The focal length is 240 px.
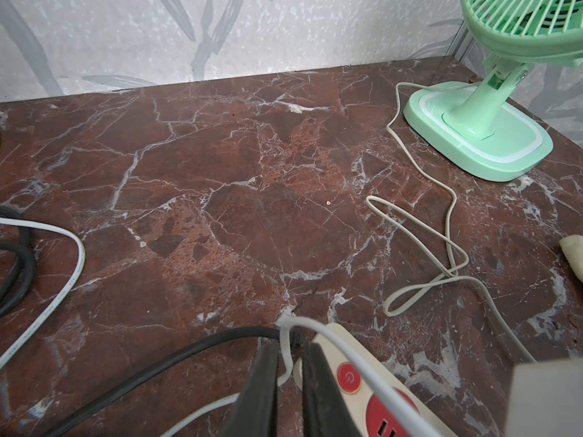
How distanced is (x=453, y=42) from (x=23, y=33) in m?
0.799

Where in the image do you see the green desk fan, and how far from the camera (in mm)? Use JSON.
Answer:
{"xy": [478, 132], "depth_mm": 355}

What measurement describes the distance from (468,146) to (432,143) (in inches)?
1.75

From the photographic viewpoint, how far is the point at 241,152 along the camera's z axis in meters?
0.314

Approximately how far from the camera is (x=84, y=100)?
33.6 cm

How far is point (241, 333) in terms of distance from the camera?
19.7 cm

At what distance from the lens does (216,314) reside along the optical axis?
0.204m

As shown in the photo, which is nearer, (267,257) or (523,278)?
(267,257)

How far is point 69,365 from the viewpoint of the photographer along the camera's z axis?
17.4 centimetres

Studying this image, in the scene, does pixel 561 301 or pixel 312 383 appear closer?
pixel 312 383

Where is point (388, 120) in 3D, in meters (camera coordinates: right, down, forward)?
(0.154, -0.147, 0.392)

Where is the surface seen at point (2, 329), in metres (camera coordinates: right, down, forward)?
(-0.216, 0.077, 0.181)

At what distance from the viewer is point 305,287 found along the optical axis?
22.6 cm

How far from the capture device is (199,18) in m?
0.365

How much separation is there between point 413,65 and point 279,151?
398 mm

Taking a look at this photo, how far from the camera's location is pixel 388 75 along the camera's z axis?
0.476m

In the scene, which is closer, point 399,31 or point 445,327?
point 445,327

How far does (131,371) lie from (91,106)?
331 mm
